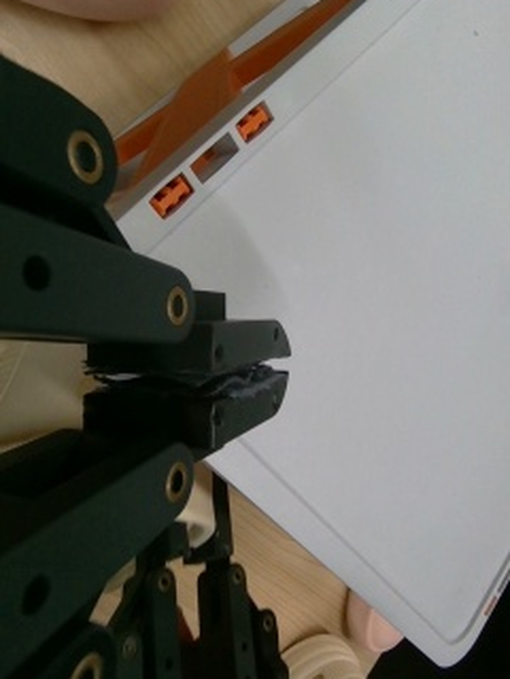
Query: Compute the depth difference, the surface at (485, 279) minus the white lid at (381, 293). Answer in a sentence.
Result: The surface at (485, 279) sits 2.8 cm further back.
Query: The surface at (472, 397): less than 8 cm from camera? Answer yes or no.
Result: no
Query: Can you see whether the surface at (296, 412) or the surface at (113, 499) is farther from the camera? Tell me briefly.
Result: The surface at (296, 412).
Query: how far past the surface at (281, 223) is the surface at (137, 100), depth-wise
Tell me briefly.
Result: Close to 13.4 cm.
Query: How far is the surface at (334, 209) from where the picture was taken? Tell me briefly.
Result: Looks like 12.2 cm.
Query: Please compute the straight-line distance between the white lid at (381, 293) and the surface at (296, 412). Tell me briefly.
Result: 4.4 cm or so.
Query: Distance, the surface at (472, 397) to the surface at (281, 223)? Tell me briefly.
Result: approx 11.3 cm
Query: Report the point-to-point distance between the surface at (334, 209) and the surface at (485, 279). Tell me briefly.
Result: Roughly 7.8 cm in a straight line.
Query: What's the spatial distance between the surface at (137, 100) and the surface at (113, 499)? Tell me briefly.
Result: About 24.7 cm apart.
